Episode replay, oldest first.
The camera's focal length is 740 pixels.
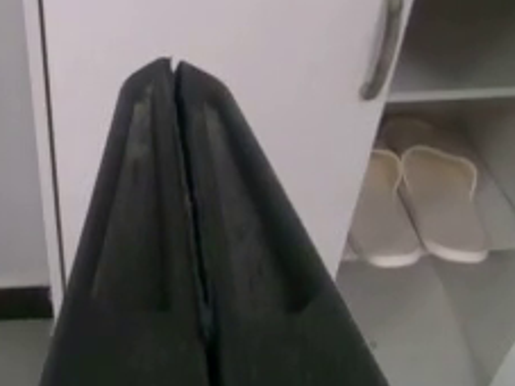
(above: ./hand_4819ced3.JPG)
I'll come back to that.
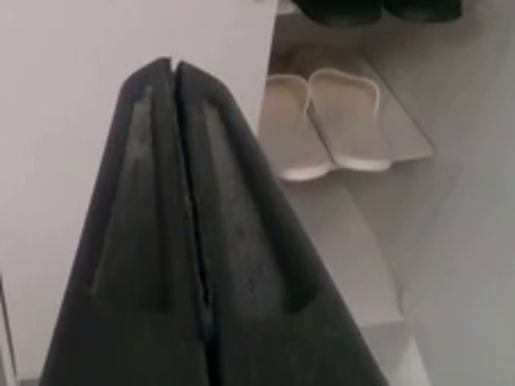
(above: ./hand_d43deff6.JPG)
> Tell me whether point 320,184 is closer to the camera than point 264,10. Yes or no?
No.
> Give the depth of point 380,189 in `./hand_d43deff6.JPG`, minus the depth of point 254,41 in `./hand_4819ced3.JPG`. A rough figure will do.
509 mm.
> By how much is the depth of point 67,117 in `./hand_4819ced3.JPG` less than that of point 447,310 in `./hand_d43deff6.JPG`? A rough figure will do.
412 mm.
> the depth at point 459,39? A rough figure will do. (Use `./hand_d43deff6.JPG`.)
835 mm.
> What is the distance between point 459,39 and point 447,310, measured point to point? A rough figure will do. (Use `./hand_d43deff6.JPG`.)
333 mm.
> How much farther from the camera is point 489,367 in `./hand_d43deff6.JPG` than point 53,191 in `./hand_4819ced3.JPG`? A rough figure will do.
299 mm.
